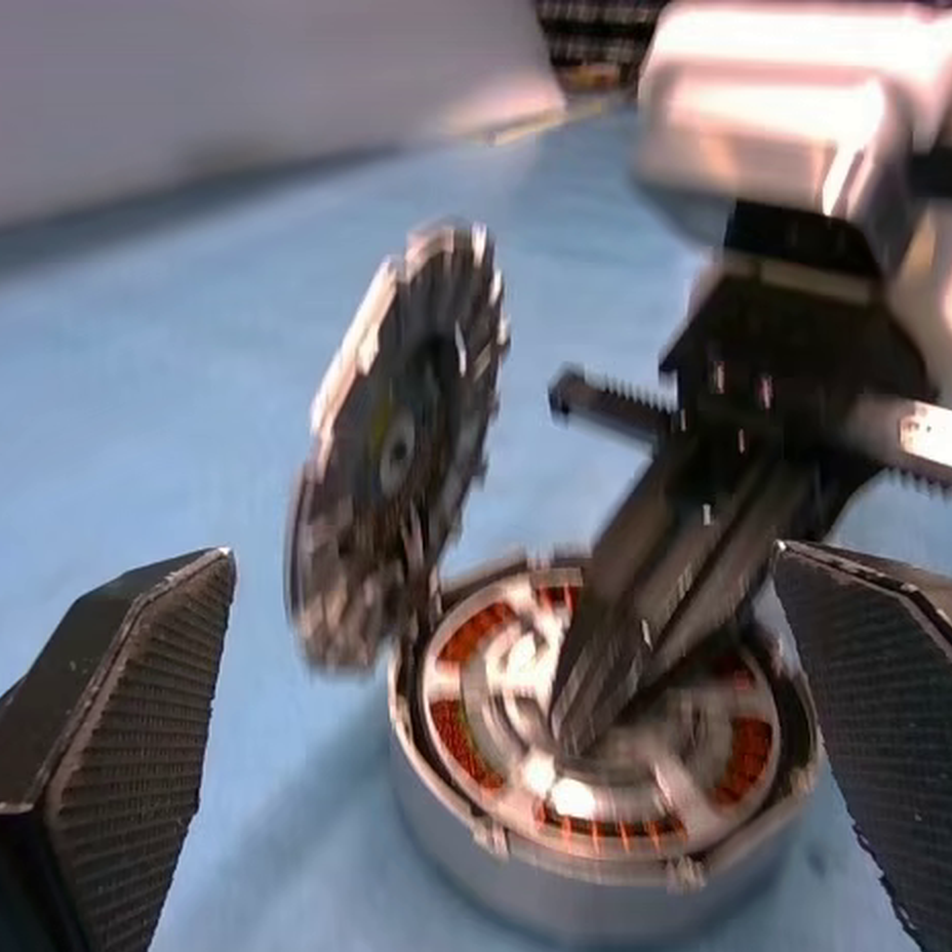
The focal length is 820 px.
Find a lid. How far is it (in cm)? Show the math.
Position in the image: (403, 411)
Edge pixels: (348, 667), (443, 224)
Size in pixels = √((443 − 348)² + (667 − 224)²) = 453 px
Real size ≈ 8.7 cm
Depth = focal length × real size / size in pixels = 820 × 8.7 / 453 = 15.7 cm
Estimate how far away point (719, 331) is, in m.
0.169
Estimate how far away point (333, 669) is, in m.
0.155
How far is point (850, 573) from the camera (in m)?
0.089
